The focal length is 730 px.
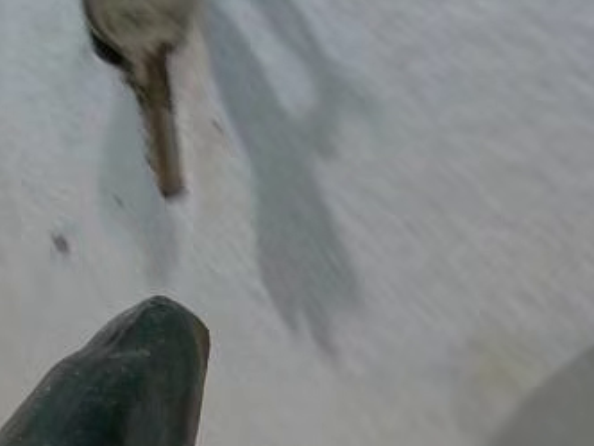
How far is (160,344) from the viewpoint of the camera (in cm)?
8.6

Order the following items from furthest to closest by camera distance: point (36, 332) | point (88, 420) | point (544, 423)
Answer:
point (36, 332), point (544, 423), point (88, 420)

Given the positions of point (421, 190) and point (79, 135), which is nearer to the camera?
point (421, 190)

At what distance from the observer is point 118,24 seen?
14.7 cm

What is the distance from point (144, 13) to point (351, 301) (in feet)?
0.22

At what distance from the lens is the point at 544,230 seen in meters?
0.11

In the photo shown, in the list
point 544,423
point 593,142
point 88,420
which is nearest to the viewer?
point 88,420

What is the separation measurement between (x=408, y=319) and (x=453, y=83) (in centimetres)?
4.8

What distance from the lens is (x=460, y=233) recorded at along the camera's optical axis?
0.12 m

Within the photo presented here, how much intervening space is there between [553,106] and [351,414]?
3.49 inches

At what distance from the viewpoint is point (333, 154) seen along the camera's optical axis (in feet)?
0.44

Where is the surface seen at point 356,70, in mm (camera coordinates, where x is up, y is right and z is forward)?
(25, 10, 123)

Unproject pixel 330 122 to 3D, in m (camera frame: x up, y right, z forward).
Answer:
(0.018, 0.006, 0.131)

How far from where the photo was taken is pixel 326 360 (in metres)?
0.16

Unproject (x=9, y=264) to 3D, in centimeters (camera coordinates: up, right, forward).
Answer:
(-1.4, -9.8, 25.8)

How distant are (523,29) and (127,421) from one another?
7.2cm

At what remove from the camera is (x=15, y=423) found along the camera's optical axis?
7.1 cm

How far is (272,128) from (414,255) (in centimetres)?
3.6

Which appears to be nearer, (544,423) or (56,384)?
(56,384)

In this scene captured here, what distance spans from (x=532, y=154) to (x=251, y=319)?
0.09 meters

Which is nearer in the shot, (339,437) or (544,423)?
(544,423)

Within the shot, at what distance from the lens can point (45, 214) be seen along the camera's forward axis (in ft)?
0.73

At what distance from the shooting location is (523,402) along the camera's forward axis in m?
0.12
